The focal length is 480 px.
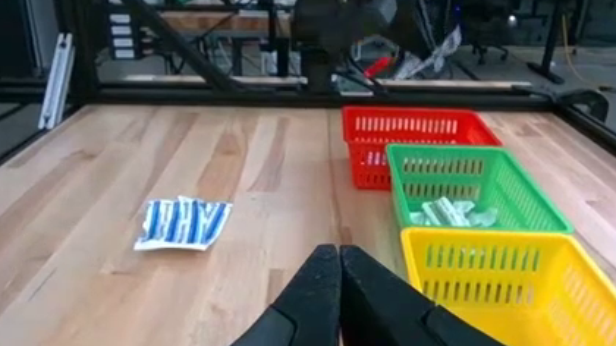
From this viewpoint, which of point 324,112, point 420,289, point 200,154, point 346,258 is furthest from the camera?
point 324,112

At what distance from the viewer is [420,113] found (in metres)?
0.55

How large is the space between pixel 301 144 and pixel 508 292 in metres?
0.34

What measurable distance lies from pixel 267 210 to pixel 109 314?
17.5 cm

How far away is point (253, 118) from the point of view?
0.70 m

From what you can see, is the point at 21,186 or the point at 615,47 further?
the point at 615,47

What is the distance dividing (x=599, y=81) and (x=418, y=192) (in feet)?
13.29

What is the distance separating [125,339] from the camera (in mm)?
296

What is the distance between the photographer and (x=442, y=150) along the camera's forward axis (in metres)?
0.45

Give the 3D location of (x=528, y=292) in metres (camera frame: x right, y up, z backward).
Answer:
(0.148, -0.080, -0.319)

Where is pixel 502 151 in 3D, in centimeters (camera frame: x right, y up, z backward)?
(17.8, 1.9, -44.2)

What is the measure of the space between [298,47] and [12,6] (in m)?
3.66

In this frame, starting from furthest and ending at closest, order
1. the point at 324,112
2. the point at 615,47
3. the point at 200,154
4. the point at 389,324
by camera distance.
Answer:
the point at 615,47, the point at 324,112, the point at 200,154, the point at 389,324

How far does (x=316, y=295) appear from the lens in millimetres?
79

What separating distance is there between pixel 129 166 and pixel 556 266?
435 mm

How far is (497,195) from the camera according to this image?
435 millimetres

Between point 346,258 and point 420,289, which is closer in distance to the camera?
point 346,258

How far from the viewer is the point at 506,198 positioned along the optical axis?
42.0cm

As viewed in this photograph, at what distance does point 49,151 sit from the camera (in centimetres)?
57.7

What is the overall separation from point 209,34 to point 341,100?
115.0cm

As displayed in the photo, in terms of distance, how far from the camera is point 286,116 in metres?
0.71

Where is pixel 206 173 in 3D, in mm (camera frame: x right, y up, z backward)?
(-112, -1, -525)

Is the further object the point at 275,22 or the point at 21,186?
the point at 275,22
